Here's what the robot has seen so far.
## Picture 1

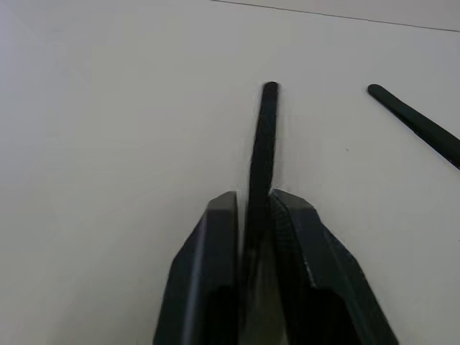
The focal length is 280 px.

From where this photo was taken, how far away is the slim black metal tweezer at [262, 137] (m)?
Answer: 0.112 m
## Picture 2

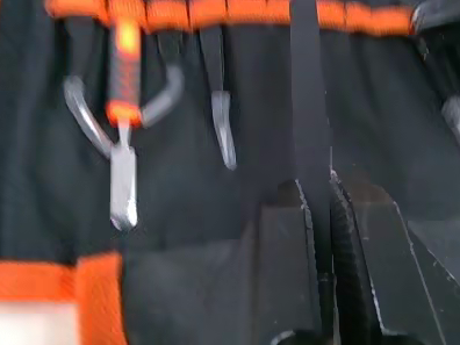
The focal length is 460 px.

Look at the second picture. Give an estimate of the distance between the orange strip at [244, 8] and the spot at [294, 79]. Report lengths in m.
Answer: 0.069 m
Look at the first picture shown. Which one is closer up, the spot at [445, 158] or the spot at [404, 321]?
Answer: The spot at [404, 321]
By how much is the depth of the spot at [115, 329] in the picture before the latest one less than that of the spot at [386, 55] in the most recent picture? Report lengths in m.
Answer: 0.110 m
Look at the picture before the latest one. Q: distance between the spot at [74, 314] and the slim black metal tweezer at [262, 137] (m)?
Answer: 0.084 m
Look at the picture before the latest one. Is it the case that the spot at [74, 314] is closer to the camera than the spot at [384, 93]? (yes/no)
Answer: Yes
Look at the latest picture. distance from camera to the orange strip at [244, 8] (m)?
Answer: 0.173 m
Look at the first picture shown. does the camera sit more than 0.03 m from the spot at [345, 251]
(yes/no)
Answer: Yes
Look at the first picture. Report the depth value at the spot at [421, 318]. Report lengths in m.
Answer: 0.074 m
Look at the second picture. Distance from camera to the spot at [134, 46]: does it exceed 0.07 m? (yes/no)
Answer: Yes
